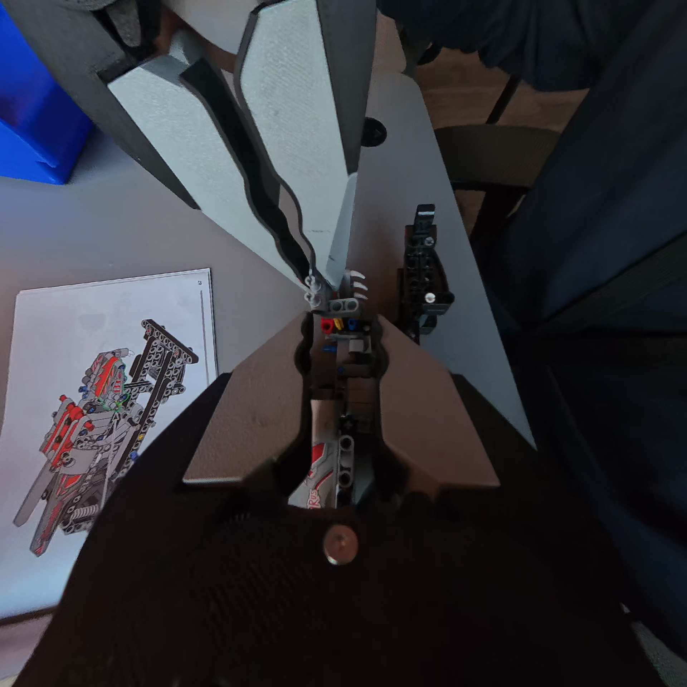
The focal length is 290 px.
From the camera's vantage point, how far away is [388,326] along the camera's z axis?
0.390 feet

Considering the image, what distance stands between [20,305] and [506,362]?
34.4cm

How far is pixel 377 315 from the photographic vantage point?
132 millimetres

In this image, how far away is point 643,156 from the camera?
0.146 m

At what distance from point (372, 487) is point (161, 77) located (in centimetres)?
17.8

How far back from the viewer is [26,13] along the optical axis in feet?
0.232

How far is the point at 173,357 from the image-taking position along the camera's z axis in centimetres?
19.5

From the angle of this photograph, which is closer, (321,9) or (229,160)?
(321,9)

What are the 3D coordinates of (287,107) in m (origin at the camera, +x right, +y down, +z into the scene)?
(-0.016, -0.067, 0.082)

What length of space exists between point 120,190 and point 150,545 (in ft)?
0.897

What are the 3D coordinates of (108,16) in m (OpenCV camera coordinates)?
(-0.060, -0.084, 0.074)

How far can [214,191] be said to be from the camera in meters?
0.104

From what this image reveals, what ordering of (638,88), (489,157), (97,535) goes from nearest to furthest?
(97,535) < (638,88) < (489,157)

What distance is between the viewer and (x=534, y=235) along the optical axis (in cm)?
20.8

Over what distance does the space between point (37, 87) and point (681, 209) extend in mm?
369

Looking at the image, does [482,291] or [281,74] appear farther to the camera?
[482,291]

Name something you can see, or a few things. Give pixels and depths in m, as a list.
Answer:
- open instruction booklet (111, 371): 0.189 m
- grey table (111, 230): 0.217 m
- blue bin (29, 111): 0.177 m
- black lego subassembly (423, 275): 0.153 m
- grey two-hole connector (344, 305): 0.146 m

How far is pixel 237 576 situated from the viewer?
0.046 meters
